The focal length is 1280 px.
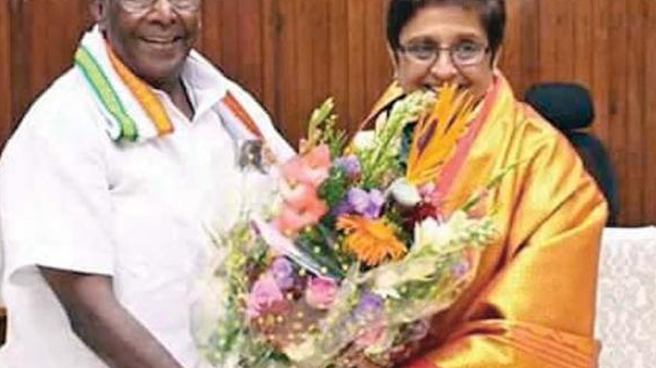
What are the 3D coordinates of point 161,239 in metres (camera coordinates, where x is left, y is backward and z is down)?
(0.22, -1.71, 0.07)

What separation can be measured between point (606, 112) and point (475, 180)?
4.51 metres

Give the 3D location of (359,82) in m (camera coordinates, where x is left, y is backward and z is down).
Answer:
(-0.15, -5.99, -0.47)

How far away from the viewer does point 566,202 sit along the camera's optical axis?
1548 millimetres

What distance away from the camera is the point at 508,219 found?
153cm

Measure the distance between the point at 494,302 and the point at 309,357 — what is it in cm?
26

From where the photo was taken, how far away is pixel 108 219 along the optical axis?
1.68 m

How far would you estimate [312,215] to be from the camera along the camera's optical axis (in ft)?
4.48

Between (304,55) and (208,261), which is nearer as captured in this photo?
(208,261)

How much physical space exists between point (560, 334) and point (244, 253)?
1.33ft

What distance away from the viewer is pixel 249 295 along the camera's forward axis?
1378mm

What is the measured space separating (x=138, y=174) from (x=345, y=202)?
0.44 meters

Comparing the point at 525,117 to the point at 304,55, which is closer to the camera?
the point at 525,117

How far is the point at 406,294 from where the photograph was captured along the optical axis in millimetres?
1334

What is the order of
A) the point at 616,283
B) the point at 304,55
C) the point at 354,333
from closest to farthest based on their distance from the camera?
the point at 354,333
the point at 616,283
the point at 304,55

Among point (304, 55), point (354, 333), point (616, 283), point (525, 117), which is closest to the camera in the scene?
point (354, 333)

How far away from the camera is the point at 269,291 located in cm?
136

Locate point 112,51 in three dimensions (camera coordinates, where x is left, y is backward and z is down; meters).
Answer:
(0.30, -1.80, -0.19)

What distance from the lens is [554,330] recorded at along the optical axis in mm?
1525

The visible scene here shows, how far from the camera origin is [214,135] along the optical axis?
1.87m

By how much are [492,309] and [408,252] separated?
0.21 metres

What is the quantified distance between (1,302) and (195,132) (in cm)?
216

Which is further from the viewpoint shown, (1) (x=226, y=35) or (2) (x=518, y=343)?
(1) (x=226, y=35)
